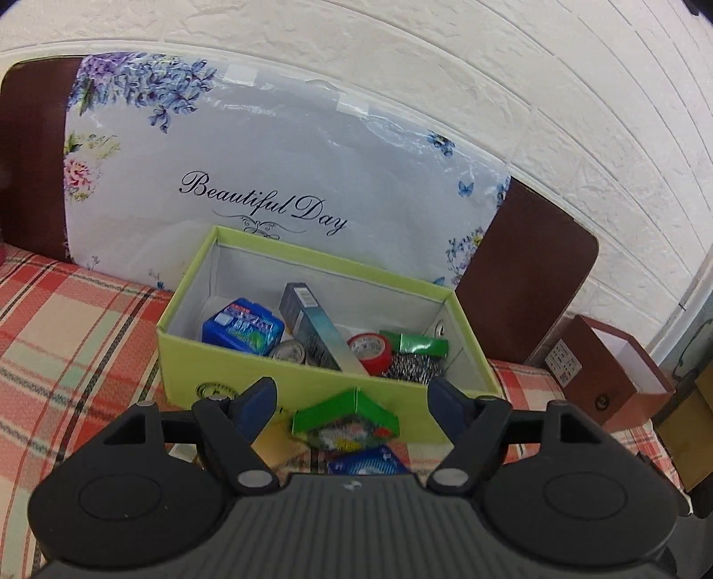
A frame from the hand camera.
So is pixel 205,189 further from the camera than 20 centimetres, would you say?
yes
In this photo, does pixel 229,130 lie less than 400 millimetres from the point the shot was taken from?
yes
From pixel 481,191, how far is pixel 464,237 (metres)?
around 0.055 metres
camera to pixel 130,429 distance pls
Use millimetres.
around 74 millimetres
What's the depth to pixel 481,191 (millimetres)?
around 317 millimetres
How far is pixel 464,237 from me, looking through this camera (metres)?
around 0.348 metres
